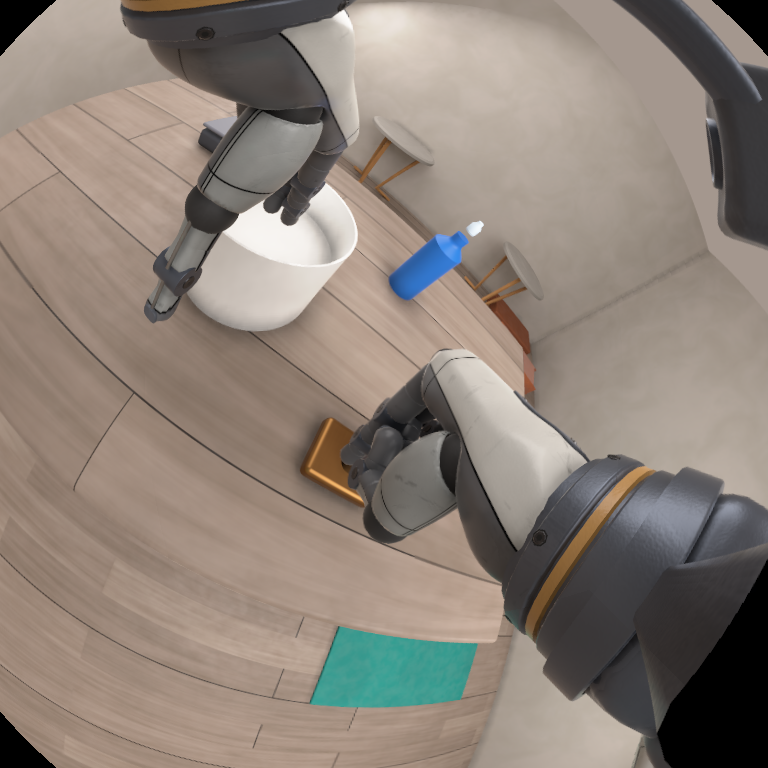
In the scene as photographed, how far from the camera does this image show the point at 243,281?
0.272 meters

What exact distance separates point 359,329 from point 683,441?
2303 millimetres

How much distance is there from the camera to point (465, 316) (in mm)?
729

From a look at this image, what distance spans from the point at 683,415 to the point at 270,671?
277.3 cm

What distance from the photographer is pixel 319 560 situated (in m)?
0.303

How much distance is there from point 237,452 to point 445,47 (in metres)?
3.008

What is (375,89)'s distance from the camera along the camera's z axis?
5.727 feet

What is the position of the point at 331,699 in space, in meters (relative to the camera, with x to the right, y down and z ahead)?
(-0.211, 1.271, 0.737)

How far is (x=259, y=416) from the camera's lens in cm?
32.6

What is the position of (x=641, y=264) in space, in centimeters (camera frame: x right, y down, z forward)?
(258.4, -119.9, 211.2)

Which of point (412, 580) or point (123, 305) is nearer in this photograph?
point (123, 305)

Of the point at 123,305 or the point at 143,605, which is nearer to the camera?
the point at 123,305

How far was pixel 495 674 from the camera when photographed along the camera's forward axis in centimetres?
125.8

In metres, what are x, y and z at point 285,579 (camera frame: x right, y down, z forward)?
(-0.107, 0.212, 0.270)

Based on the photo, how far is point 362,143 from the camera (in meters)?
2.188

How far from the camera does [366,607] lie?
0.310 meters

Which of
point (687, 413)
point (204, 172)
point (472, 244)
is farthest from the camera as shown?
point (472, 244)

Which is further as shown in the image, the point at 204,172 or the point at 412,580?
the point at 412,580

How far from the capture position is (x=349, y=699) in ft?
2.534

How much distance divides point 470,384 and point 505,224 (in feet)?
9.759

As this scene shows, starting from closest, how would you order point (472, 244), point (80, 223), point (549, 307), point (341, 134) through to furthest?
1. point (341, 134)
2. point (80, 223)
3. point (472, 244)
4. point (549, 307)

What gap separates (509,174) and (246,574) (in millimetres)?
2979

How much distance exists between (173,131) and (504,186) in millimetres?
2650
